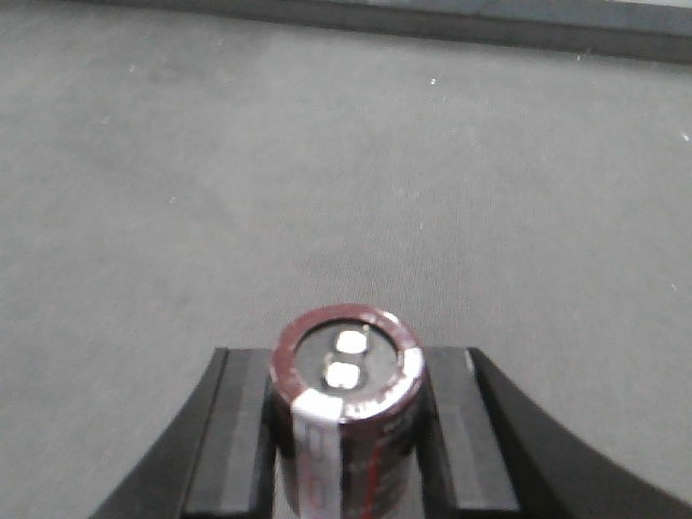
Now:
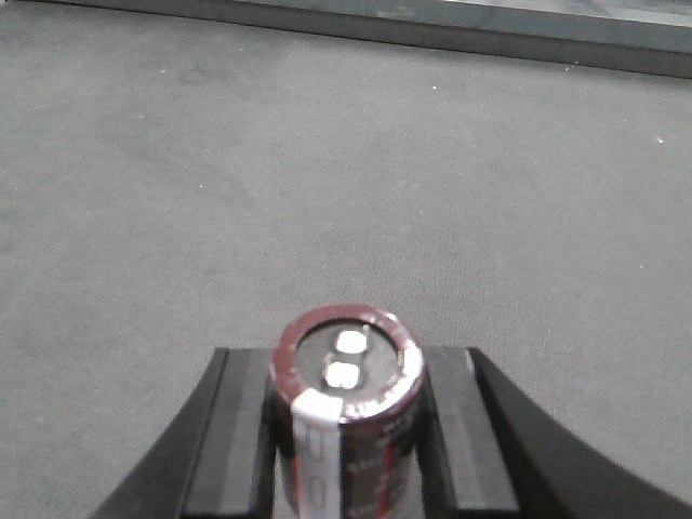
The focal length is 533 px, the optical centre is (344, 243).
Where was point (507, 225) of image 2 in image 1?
[519, 238]
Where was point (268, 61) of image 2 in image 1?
[250, 55]
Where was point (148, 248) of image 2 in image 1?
[110, 275]
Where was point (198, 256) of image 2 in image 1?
[167, 284]
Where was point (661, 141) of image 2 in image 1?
[687, 138]
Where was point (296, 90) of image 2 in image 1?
[281, 87]
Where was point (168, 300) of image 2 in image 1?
[130, 338]
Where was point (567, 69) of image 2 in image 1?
[578, 59]
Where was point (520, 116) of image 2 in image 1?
[529, 112]
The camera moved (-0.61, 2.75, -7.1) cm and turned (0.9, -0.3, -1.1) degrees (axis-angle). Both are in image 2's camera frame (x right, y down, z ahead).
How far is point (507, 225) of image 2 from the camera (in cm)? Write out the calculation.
In image 1: (519, 238)
Lens distortion: small
Corrected for the turn = (519, 238) rotated by (-0.9, 0.3, 1.1) degrees = (522, 250)
Parallax in y = 250 - 225 = 25 px
Pixels from centre = 250 - 243 = 7 px
Depth = (focal length * move down - pixels from centre * move ahead) / parallax = (533 * 2.75 - 7 * (-7.1)) / 25 = (1465.75 - (-49.7)) / 25 = 1515.45 / 25 = 60.6 cm
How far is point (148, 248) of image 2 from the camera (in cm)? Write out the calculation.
In image 1: (110, 275)
Lens distortion: small
Corrected for the turn = (110, 275) rotated by (-0.9, 0.3, 1.1) degrees = (112, 279)
Parallax in x = 112 - 148 = -36 px
Pixels from centre = 112 - 344 = -232 px
Depth = (focal length * move right - pixels from centre * move ahead) / parallax = (533 * (-0.61) - (-232) * (-7.1)) / (-36) = (-325.13 - 1647.2) / (-36) = -1972.33 / (-36) = 54.8 cm
